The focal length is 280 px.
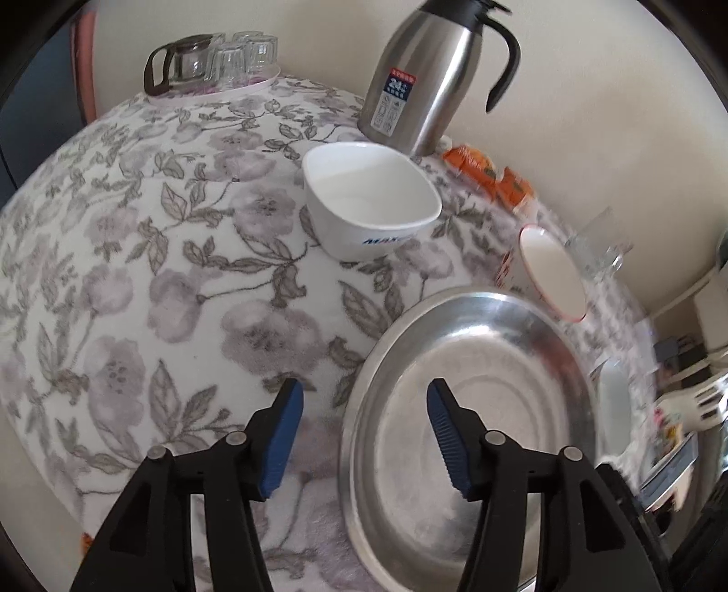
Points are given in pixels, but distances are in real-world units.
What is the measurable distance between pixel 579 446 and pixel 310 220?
316 millimetres

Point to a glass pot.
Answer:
(188, 63)

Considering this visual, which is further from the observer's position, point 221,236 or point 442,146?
point 442,146

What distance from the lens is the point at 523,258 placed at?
223 mm

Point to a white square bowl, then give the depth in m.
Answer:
(369,201), 0.277 m

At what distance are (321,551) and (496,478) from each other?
15.7 cm

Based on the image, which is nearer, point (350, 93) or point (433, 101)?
point (433, 101)

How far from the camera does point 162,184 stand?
218 millimetres

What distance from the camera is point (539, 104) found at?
1.021 feet

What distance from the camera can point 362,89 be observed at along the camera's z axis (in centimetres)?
41.6

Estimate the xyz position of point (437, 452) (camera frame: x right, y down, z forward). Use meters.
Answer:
(0.049, 0.092, 0.164)

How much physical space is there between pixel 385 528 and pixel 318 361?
123mm

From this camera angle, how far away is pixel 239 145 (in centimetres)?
27.2

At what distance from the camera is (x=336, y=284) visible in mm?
228

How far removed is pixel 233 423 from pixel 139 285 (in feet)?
0.45

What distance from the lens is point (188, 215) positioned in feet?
0.70

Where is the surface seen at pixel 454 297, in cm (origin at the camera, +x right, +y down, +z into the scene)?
(6.0, -1.0, 17.8)

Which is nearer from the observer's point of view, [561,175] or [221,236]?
[221,236]

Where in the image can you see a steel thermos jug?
(432,73)

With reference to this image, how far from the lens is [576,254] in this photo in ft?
1.20

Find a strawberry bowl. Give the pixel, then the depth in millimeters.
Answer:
[551,278], 284 millimeters
